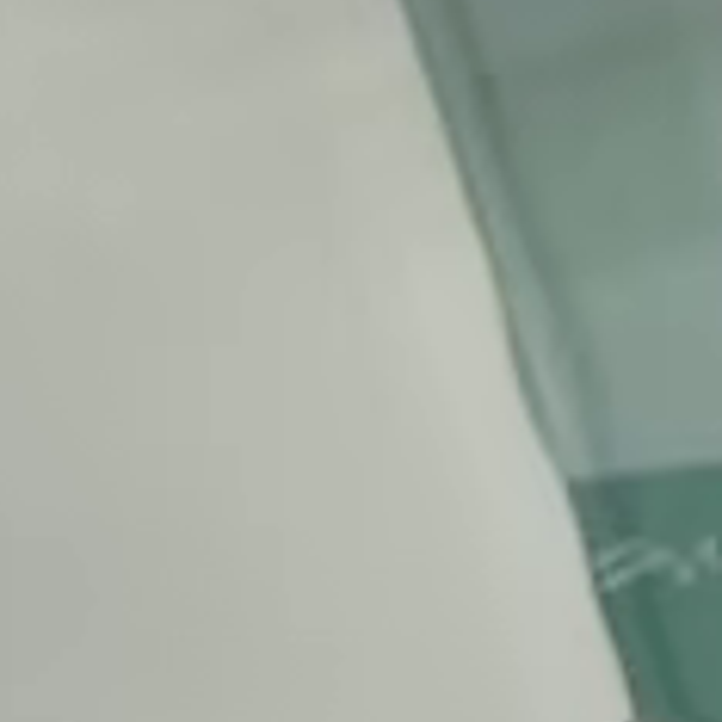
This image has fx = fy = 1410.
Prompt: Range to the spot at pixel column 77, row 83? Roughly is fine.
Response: Roughly 32 centimetres

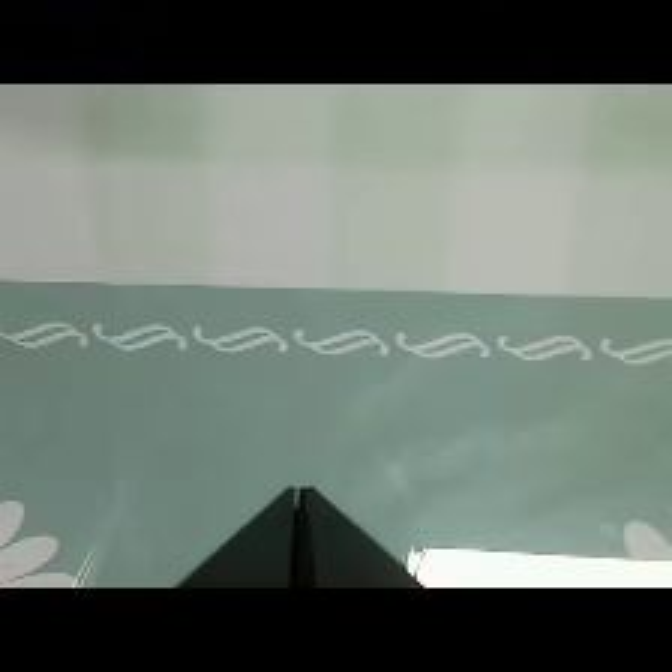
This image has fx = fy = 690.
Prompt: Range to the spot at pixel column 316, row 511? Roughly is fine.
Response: Roughly 18 centimetres

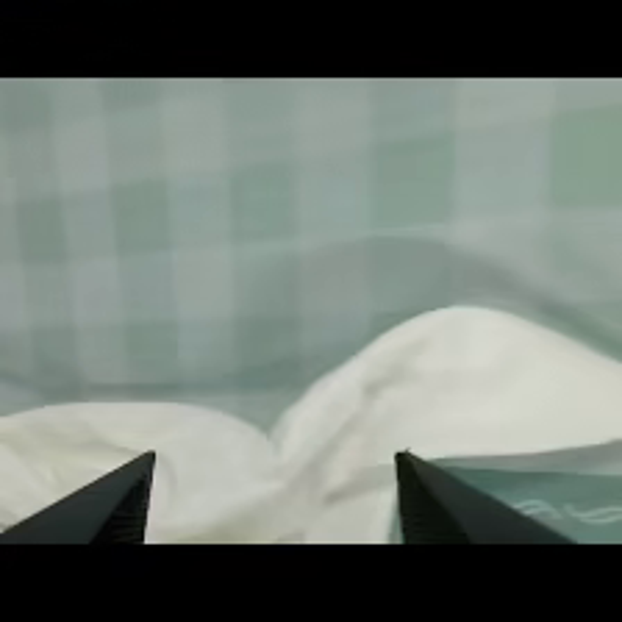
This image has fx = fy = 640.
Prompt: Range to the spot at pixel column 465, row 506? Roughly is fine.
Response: Roughly 15 centimetres

